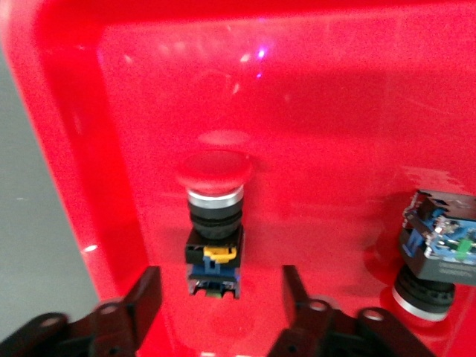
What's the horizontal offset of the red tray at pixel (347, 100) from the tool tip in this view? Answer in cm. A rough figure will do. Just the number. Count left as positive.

-6

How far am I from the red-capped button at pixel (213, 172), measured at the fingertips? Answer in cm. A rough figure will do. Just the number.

7

